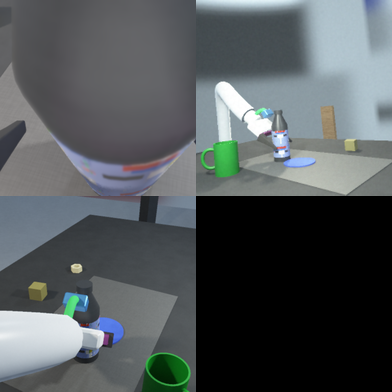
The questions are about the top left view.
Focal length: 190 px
The surface at (33, 128) is at a depth of 17.1 centimeters.
The range from the camera to the surface at (56, 159) is 15.3 centimeters.
The estimated distance from the bottle at pixel (125, 80) to the surface at (5, 91) is 19.7 centimeters.
The Euclidean distance from the surface at (36, 115) to the surface at (56, 159) measures 4.8 centimeters.
Taking depth into account, the surface at (177, 162) and the surface at (106, 183) are 9.3 centimeters apart.
